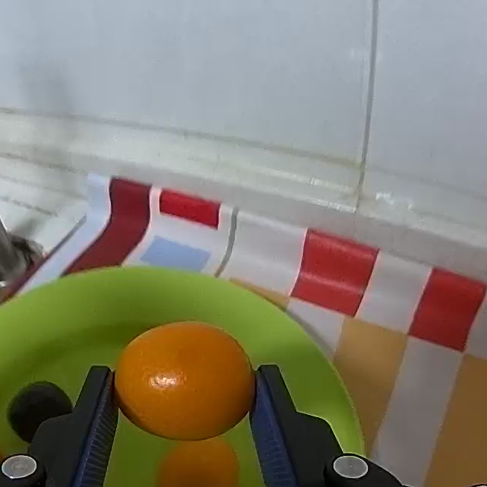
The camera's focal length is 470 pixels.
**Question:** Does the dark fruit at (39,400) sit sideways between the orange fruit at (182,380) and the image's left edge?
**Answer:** yes

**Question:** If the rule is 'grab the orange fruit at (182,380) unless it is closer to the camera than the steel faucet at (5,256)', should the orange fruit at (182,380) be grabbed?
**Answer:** no

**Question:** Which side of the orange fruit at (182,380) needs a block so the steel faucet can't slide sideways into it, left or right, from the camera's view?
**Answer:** left

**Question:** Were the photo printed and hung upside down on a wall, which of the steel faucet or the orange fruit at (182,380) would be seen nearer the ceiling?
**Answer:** the orange fruit

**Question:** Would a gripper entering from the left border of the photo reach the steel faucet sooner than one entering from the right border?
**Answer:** yes

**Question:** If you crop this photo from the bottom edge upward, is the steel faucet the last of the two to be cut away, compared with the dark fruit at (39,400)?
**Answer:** yes

